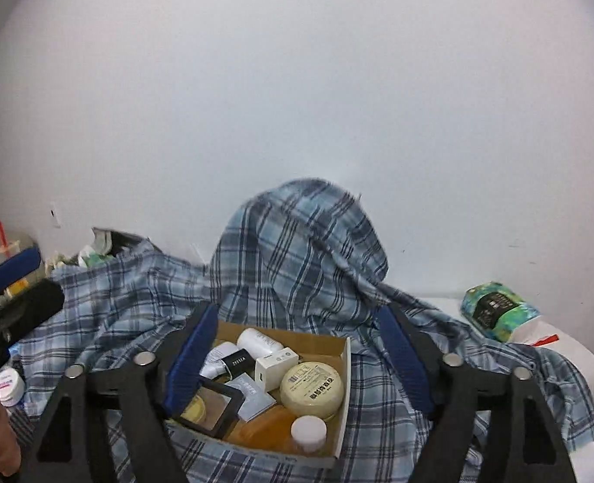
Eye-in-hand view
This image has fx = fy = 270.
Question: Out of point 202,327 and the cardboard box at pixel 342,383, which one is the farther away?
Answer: the cardboard box at pixel 342,383

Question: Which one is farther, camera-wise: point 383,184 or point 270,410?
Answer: point 383,184

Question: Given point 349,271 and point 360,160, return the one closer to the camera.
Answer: point 349,271

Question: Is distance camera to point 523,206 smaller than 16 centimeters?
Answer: no

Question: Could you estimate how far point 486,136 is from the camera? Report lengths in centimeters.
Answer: 36.7 centimeters

